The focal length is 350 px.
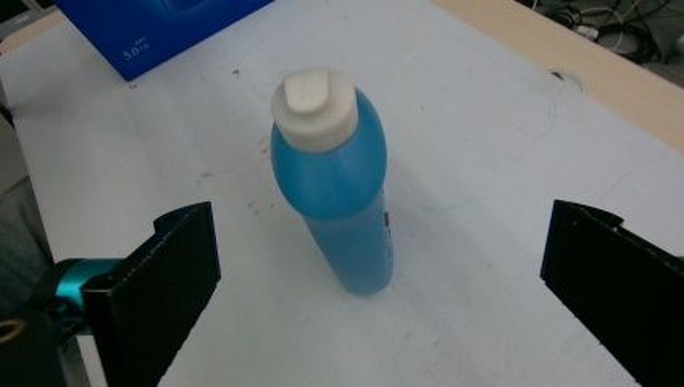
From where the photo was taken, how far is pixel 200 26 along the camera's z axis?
1.469 feet

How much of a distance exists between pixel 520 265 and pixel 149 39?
1.541 feet

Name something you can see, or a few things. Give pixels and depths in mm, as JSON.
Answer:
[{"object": "blue bottle", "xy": [344, 189], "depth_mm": 139}]

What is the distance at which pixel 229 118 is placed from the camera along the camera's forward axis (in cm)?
39.0

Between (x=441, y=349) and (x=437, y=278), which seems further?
(x=437, y=278)

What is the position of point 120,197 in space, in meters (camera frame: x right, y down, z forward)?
(-0.229, 0.005, 0.361)

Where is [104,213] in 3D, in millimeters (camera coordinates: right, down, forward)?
(-242, 21, 355)

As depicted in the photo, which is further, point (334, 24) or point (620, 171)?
point (334, 24)

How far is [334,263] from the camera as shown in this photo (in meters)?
0.209

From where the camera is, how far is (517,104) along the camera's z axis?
13.61 inches

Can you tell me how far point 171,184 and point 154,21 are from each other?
0.208m

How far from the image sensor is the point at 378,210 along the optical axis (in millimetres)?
165

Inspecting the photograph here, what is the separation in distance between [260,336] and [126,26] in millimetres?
376

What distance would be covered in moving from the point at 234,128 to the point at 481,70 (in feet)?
0.895

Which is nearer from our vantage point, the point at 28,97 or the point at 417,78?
the point at 417,78

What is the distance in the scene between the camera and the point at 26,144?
0.419m

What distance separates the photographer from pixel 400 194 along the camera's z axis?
318 mm

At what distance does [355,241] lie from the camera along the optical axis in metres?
0.175
